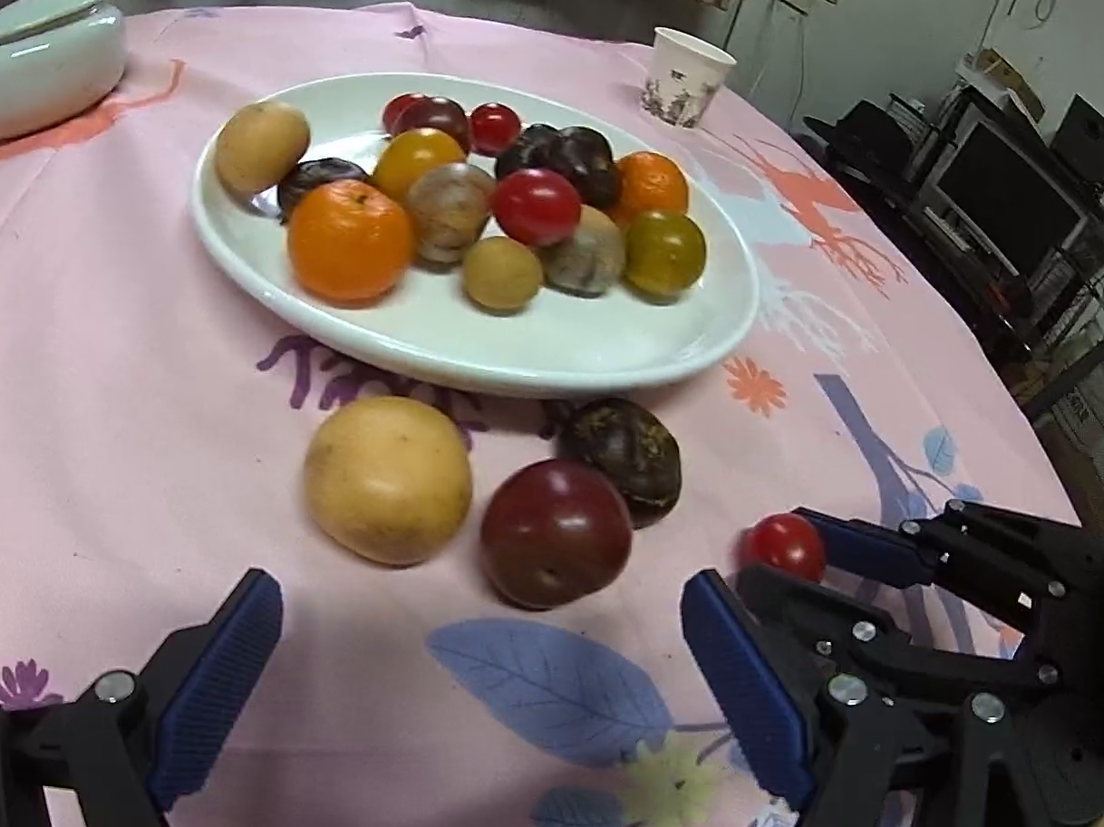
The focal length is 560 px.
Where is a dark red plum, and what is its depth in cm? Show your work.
Pixel: (555, 533)
Endpoints: (480, 562), (626, 503)
Size in the image = √((626 - 480)² + (562 - 503)²) = 157 px
Physical size ≈ 4.0 cm
Distance = focal length × physical size / size in the image = 560 × 4.0 / 157 = 14.3 cm
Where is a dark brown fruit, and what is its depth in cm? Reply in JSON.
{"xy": [623, 458], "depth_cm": 16.2}
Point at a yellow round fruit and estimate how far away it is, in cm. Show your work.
Pixel: (387, 478)
Endpoints: (387, 396), (387, 566)
Size in the image = 566 - 396 = 170 px
Physical size ≈ 4.4 cm
Distance = focal length × physical size / size in the image = 560 × 4.4 / 170 = 14.5 cm
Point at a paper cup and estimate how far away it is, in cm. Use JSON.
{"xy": [689, 75], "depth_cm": 36.2}
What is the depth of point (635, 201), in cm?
24.0
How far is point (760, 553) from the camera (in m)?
0.16
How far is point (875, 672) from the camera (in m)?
0.10
